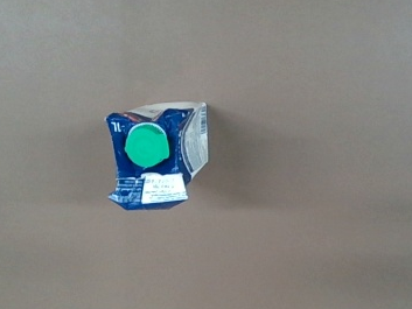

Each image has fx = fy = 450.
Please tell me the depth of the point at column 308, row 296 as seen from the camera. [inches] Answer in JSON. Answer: {"estimate_in": 22.2}
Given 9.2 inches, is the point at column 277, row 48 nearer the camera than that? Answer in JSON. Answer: {"estimate": false}
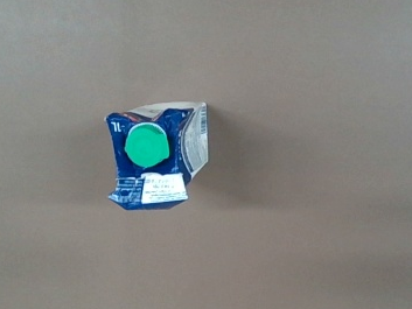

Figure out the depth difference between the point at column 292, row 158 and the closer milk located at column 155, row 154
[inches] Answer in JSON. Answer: {"estimate_in": 7.6}
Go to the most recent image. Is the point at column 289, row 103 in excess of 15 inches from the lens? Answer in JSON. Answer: {"estimate": true}
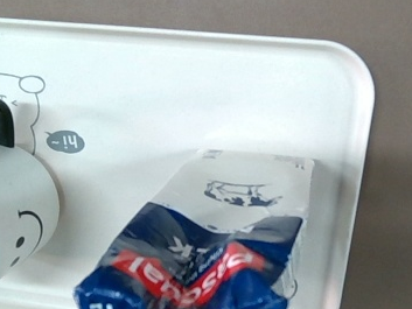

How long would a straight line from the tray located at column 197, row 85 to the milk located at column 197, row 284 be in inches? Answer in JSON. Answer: {"estimate_in": 7.7}
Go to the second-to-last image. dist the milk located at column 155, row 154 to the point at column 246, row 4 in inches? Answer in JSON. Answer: {"estimate_in": 10.0}
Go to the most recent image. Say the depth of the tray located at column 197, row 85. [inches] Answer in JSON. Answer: {"estimate_in": 11.8}
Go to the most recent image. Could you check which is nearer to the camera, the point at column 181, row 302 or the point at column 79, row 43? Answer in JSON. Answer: {"estimate": "point at column 181, row 302"}
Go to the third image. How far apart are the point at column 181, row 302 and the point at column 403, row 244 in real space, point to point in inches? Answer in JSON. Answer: {"estimate_in": 9.0}
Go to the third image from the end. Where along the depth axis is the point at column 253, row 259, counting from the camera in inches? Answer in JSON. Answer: {"estimate_in": 22.1}
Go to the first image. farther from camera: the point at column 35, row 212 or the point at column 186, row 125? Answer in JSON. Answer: {"estimate": "point at column 35, row 212"}
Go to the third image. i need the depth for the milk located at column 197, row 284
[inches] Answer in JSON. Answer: {"estimate_in": 4.8}
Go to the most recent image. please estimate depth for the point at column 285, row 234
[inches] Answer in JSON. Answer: {"estimate_in": 5.9}
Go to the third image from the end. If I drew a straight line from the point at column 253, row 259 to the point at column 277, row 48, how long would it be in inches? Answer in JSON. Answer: {"estimate_in": 10.1}
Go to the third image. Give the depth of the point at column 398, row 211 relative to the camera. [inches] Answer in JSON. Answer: {"estimate_in": 11.5}
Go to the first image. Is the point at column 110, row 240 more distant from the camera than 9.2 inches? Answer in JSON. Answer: {"estimate": true}
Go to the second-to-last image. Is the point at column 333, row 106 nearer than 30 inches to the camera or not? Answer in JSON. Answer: {"estimate": true}
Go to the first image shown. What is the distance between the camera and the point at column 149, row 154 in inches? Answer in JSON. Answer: {"estimate_in": 13.7}
